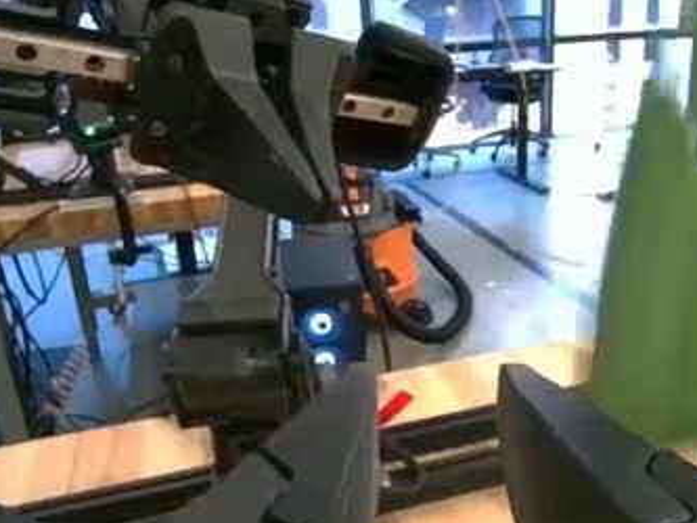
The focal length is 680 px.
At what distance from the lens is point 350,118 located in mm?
271

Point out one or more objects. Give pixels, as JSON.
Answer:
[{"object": "blurred green leaf", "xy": [664, 268]}]

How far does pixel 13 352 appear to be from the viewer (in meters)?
1.436

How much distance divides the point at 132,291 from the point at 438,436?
2.554 metres

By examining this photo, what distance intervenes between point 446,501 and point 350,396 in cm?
40.6

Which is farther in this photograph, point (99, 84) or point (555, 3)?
point (555, 3)

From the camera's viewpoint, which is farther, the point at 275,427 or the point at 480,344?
the point at 480,344

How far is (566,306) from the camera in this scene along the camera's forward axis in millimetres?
2603

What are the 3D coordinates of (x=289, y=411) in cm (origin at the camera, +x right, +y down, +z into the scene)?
(-3.5, 9.2, 41.7)

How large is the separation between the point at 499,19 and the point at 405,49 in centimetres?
458.8

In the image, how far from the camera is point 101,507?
17.71 inches

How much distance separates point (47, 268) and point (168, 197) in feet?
5.137

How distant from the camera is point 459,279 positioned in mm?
2768

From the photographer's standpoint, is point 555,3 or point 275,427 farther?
point 555,3

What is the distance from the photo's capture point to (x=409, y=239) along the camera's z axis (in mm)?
2514

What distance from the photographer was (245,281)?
412 mm

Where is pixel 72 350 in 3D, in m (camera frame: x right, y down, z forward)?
(-0.946, 0.308, 2.375)

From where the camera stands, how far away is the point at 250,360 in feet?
1.292
